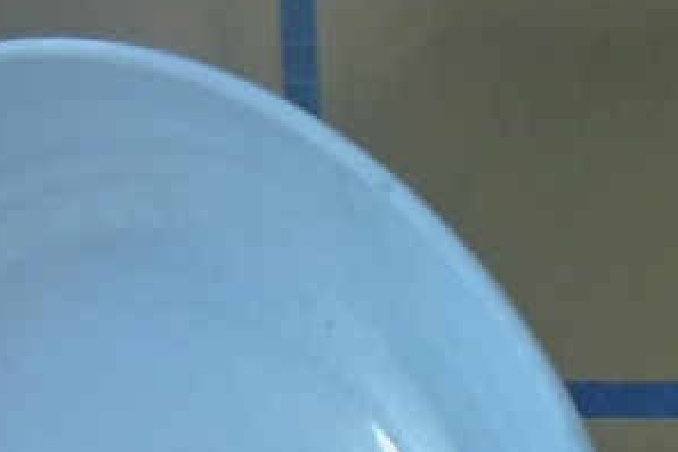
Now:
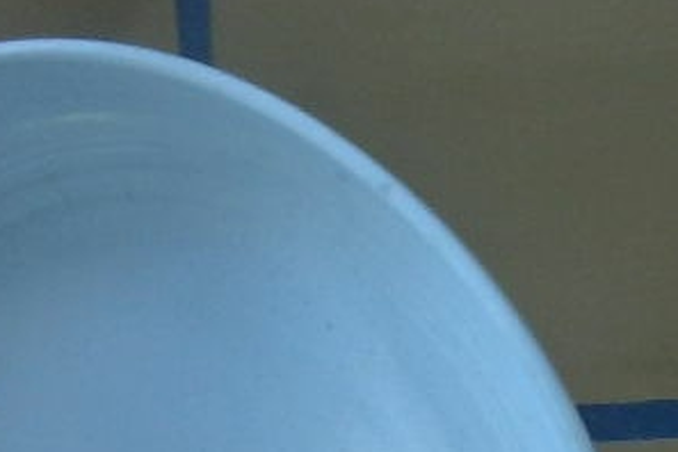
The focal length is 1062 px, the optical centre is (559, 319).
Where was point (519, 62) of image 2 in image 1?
out of view
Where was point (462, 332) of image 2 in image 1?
moved
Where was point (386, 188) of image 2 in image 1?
moved
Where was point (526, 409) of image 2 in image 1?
moved
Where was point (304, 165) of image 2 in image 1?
moved
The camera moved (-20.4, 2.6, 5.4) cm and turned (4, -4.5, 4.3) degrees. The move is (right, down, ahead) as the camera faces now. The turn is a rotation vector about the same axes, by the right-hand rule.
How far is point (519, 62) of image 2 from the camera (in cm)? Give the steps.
In image 1: out of view, so can't triangulate
Estimated depth ≈ 26.3 cm
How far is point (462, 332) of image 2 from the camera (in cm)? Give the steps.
In image 1: it moved, so can't triangulate
Estimated depth ≈ 18.0 cm
